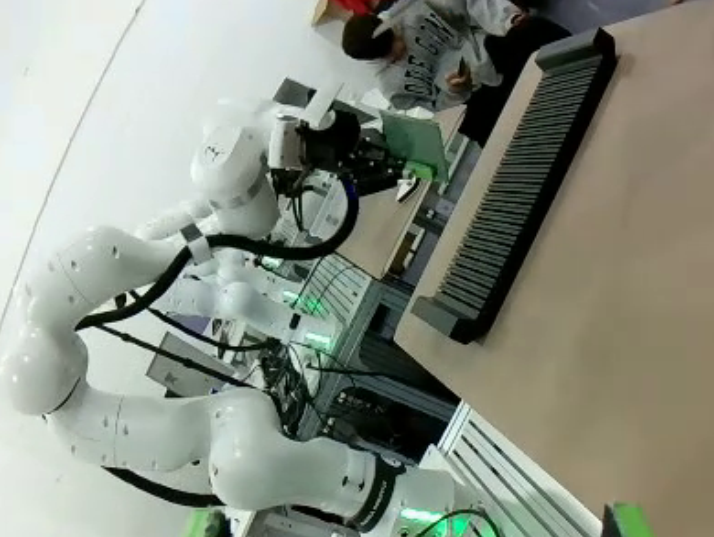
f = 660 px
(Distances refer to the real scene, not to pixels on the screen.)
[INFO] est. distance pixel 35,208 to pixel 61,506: 2.4 metres.
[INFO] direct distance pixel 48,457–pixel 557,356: 4.6 metres.
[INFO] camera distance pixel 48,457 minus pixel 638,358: 3.8 metres.
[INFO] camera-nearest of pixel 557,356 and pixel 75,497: Pixel 557,356.
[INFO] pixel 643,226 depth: 0.6 metres.
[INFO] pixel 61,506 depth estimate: 3.8 metres.
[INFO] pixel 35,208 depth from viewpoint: 5.0 metres.
